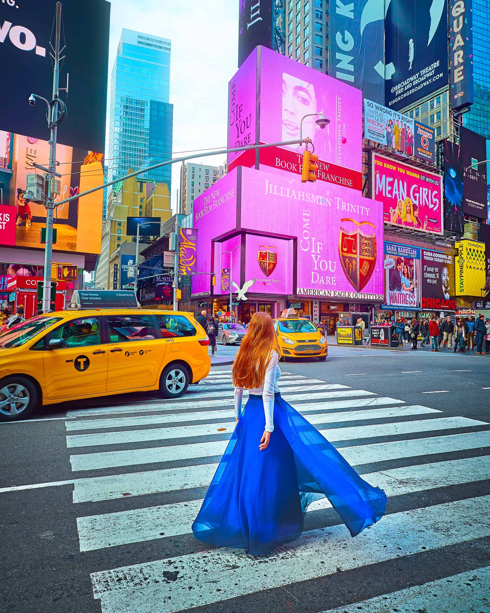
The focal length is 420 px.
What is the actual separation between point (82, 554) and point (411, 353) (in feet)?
74.5

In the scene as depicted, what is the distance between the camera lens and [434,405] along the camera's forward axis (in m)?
8.12

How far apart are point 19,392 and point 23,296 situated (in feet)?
46.5

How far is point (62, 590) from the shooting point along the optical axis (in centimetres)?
249

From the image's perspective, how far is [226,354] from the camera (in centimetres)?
2058

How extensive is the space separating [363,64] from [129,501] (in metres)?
85.8

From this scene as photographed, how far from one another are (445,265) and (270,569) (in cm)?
7829

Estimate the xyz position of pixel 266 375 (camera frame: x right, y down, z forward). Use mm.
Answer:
(157, 501, 3072)

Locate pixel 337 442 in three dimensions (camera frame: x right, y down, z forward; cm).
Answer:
(121, 179, 557)

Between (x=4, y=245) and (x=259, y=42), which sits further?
(x=259, y=42)

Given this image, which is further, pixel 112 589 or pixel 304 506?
pixel 304 506

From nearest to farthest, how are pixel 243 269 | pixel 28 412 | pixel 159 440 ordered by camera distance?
pixel 159 440, pixel 28 412, pixel 243 269

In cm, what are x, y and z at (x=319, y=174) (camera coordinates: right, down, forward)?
(1006, -1774, 5709)

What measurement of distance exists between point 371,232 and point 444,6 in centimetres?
3930

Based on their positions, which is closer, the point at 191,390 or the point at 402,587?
the point at 402,587

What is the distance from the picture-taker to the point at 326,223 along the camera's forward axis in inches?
2151

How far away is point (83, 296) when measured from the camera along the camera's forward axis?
12078 mm

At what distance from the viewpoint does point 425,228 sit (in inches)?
2758

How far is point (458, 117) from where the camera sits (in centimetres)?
7994

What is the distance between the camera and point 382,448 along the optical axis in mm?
5359

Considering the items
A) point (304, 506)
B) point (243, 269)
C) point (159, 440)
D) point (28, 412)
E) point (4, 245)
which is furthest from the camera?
point (243, 269)

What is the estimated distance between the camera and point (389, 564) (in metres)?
2.79

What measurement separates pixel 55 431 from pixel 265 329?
440 cm
